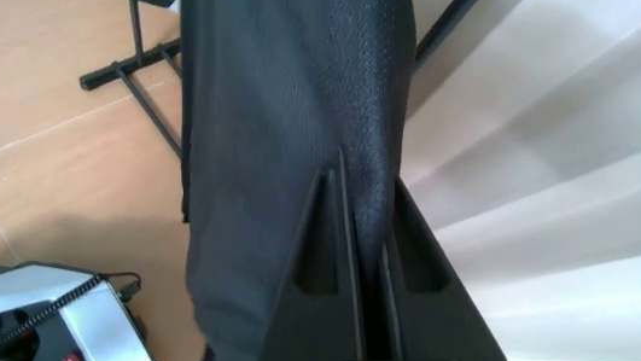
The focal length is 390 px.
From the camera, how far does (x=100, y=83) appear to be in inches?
47.82

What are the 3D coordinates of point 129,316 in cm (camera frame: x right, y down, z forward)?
(-40.6, 29.1, 82.4)

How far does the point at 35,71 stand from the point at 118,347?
875 millimetres

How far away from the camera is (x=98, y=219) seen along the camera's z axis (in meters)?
1.083

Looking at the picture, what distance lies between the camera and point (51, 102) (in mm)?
1148

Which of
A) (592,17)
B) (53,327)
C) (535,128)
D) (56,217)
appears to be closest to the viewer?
(592,17)

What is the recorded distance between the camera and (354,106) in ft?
0.377

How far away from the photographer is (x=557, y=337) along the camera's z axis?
802 millimetres

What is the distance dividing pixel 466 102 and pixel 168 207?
2.868ft

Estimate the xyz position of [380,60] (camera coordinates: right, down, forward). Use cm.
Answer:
(1.7, -3.4, 11.1)

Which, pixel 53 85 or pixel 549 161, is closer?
pixel 549 161

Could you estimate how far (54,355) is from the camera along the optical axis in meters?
0.782

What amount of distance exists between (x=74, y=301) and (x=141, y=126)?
0.589 m

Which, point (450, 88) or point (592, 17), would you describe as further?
point (450, 88)

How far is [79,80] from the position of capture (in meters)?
1.196

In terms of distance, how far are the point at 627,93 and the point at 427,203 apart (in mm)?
492

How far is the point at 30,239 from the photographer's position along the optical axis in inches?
39.92

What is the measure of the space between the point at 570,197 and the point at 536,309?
12.24 inches

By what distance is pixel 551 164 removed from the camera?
63.1 centimetres

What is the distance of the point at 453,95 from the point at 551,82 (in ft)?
0.571

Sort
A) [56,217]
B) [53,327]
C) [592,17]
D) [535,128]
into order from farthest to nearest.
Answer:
1. [56,217]
2. [53,327]
3. [535,128]
4. [592,17]

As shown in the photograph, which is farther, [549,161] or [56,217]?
[56,217]

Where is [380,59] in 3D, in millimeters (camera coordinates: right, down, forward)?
(17, -34, 111)
